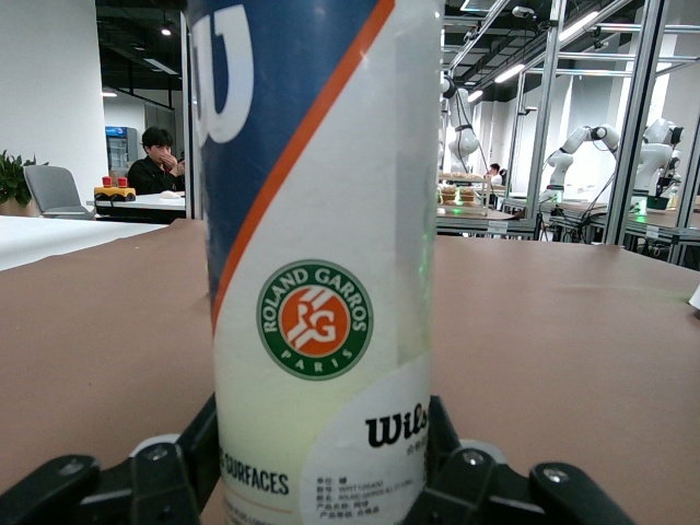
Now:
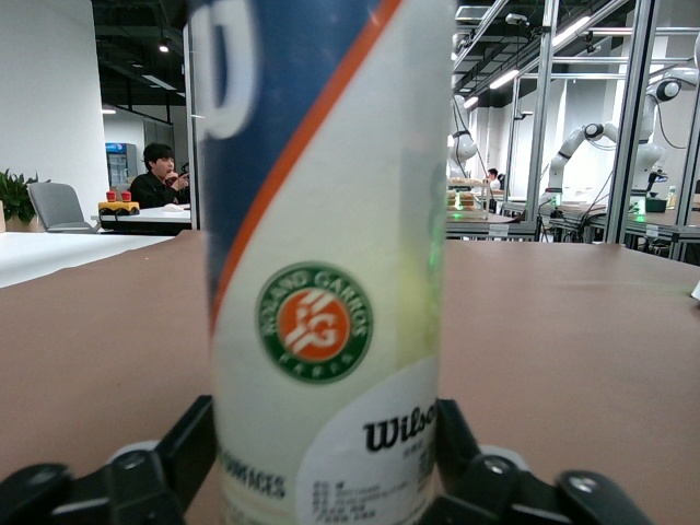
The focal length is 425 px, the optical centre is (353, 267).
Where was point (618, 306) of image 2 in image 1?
[613, 312]
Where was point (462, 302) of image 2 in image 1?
[454, 303]
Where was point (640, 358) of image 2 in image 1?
[632, 368]
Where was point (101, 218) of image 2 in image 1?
[96, 203]
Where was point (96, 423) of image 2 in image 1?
[64, 426]
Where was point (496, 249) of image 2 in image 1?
[494, 247]
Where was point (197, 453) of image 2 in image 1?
on the gripper
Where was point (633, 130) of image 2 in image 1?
[637, 130]
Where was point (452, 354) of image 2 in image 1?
[440, 359]
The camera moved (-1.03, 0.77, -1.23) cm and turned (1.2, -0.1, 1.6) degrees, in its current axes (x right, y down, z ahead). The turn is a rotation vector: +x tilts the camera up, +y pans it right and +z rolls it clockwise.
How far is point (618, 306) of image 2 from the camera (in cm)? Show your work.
In image 1: (613, 312)
Lens distortion: small
Without the rotation = (613, 312) rotated by (-1.2, 0.1, -1.6) degrees = (616, 314)
Parallax in y = 314 - 306 = 8 px, too small to triangulate
Depth by eye ≈ 55.9 cm
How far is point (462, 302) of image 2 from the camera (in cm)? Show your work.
In image 1: (454, 303)
Lens distortion: small
Without the rotation = (454, 303) rotated by (-1.2, 0.1, -1.6) degrees = (456, 309)
Parallax in y = 309 - 302 = 7 px, too small to triangulate
Depth by eye ≈ 56.9 cm
